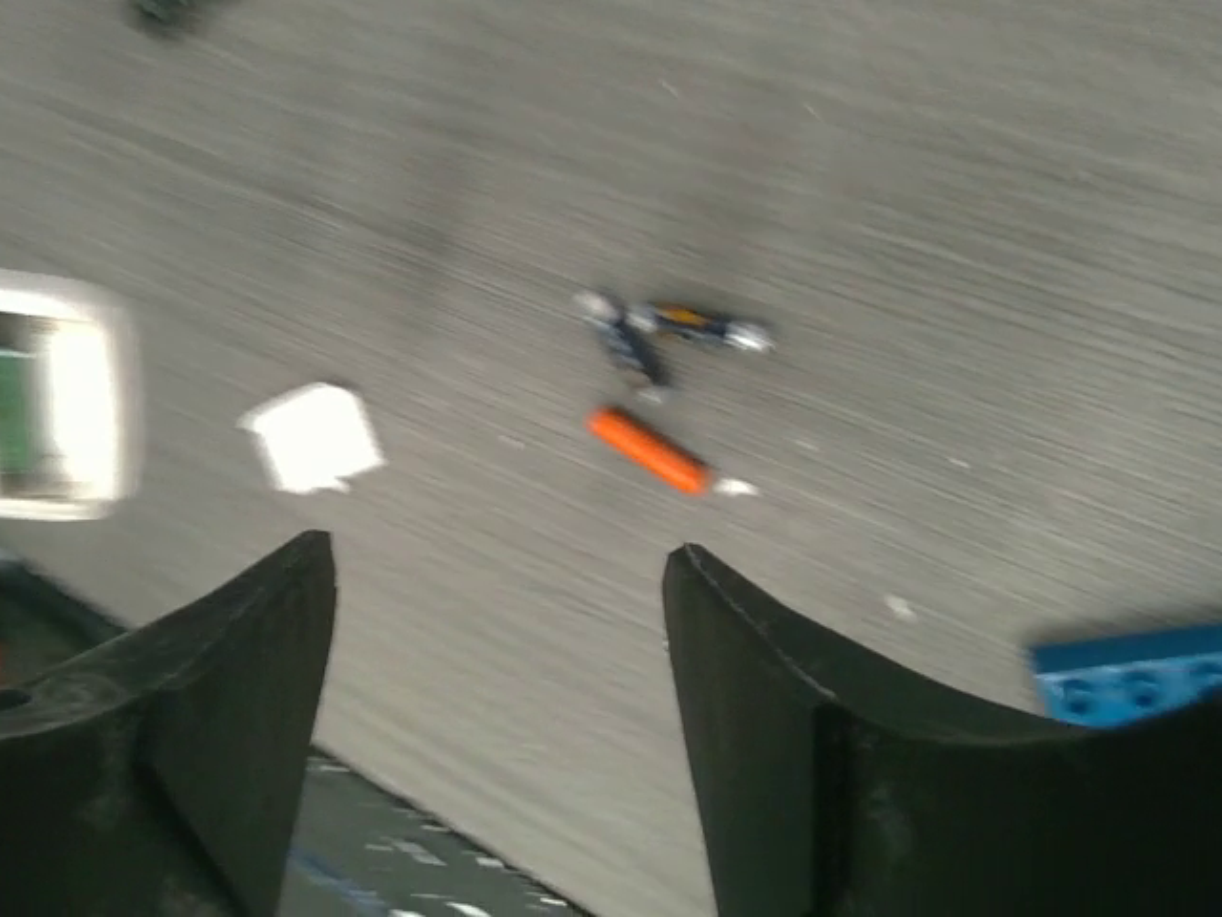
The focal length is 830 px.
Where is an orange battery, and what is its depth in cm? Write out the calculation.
Position in the image: (631, 438)
Endpoints: (594, 413), (708, 487)
Span in the image = sqrt((708 - 594)^2 + (487 - 413)^2) = 136 px
Actual span: about 4.6 cm
Distance = focal length * actual span / span in the image = 830 * 4.6 / 136 = 28.1 cm
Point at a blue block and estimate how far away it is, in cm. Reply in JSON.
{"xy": [1119, 679], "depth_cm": 23.1}
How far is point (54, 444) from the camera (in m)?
0.17
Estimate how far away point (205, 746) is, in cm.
8.7
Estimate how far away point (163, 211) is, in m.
0.35
